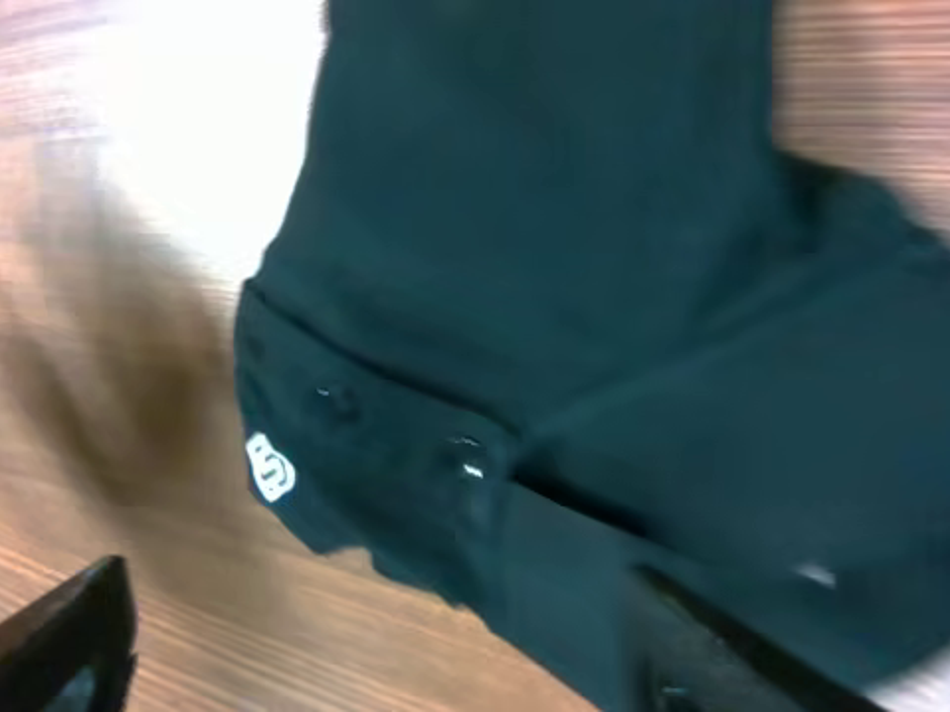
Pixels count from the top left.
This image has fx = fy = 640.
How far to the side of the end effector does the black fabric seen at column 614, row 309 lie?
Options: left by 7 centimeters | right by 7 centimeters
right by 7 centimeters
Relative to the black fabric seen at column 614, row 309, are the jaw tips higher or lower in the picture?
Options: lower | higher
lower
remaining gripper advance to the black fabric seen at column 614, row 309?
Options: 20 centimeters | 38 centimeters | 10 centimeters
10 centimeters
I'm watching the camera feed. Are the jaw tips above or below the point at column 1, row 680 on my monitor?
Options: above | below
above
